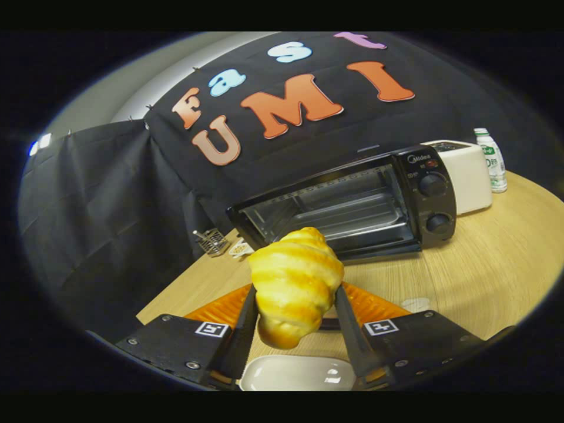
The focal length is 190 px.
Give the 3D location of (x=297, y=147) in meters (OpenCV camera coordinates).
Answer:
(0.065, -0.330, 0.813)

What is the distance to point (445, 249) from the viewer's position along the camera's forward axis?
0.219m

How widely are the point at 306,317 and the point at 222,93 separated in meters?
1.068

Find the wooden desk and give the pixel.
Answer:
(491,276)

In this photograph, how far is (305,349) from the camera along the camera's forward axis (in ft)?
0.618

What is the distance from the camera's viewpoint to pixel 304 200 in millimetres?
521

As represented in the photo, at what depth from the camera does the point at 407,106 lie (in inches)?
20.44

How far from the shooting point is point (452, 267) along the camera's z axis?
18.3cm

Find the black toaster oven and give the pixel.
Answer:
(351, 206)

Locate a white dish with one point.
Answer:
(298, 373)

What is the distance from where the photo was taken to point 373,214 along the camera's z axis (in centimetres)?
32.0

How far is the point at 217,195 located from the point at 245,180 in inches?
10.54

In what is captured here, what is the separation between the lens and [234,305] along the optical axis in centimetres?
9.9

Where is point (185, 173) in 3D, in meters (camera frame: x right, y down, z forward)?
(-0.639, -0.291, 1.144)

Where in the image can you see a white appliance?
[468,173]

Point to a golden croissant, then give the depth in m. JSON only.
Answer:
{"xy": [295, 282], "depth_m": 0.109}

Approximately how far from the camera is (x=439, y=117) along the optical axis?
476mm

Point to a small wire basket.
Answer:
(212, 241)

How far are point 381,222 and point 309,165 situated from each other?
0.617 m

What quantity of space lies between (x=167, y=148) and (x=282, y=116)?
83.0 cm

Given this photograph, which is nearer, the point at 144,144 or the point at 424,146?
the point at 424,146

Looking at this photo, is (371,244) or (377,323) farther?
(371,244)
